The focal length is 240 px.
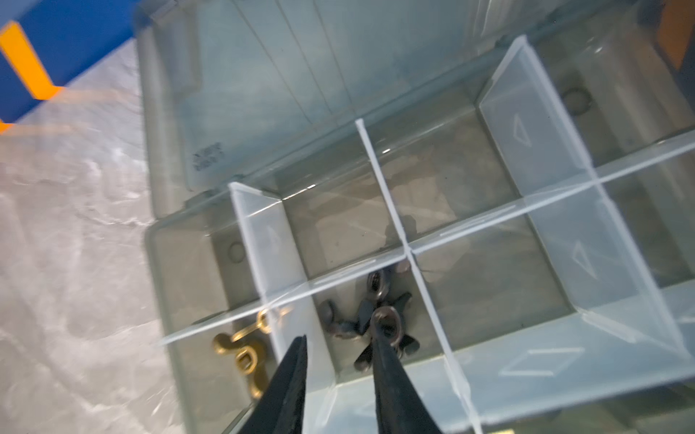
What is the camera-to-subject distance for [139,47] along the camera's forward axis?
0.215 meters

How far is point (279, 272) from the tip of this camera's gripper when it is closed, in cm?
5.9

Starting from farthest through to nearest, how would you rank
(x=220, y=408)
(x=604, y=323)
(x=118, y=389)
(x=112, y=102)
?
1. (x=112, y=102)
2. (x=118, y=389)
3. (x=220, y=408)
4. (x=604, y=323)

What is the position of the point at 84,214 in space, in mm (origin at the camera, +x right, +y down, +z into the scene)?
(-247, 3, 235)

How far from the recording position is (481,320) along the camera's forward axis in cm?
14.6

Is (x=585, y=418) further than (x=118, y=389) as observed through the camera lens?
No

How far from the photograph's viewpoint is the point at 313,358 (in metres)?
0.142

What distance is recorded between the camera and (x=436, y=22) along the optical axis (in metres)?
0.166

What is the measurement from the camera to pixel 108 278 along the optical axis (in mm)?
221

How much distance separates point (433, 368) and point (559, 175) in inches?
4.43

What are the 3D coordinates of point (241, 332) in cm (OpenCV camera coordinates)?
(-6.4, 7.5, 15.9)

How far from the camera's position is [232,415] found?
163mm

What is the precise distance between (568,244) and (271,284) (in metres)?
0.149

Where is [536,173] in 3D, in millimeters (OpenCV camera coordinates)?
(99, -18, 123)

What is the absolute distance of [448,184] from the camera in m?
0.157

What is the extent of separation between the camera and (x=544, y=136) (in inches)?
4.19

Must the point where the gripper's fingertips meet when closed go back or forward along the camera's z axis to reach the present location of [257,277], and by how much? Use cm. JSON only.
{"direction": "forward", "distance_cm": 2.5}

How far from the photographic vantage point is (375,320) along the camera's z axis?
0.481 ft

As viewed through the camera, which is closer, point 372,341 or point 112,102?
point 372,341

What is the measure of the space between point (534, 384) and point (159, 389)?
257mm

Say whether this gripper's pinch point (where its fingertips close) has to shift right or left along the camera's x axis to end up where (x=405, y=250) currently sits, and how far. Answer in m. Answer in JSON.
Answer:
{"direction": "right", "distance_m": 0.030}

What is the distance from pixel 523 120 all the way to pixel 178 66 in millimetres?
267

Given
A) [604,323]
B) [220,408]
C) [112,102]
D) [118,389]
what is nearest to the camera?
[604,323]

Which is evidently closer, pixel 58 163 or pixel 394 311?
pixel 394 311

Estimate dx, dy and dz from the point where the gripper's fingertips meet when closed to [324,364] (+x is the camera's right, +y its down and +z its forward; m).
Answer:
(-0.008, 0.040, 0.059)

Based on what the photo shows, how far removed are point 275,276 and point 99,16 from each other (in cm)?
27.9

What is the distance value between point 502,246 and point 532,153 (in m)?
0.054
